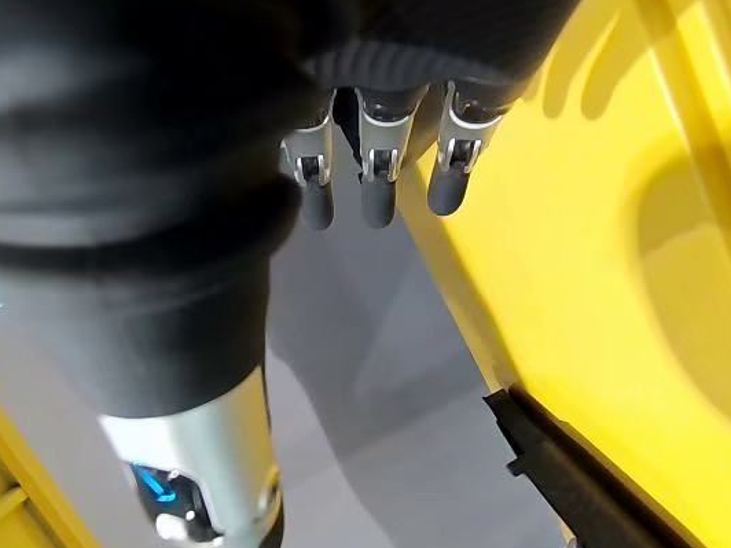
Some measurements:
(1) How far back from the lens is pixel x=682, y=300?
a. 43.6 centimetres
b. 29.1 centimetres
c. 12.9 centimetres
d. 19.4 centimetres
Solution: d
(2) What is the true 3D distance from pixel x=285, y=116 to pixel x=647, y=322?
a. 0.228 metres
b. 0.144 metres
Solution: a
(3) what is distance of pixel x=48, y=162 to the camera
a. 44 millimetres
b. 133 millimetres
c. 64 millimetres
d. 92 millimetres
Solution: a
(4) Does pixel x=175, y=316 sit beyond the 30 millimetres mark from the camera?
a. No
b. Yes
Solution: b
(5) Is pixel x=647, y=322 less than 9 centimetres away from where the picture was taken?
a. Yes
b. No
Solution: b
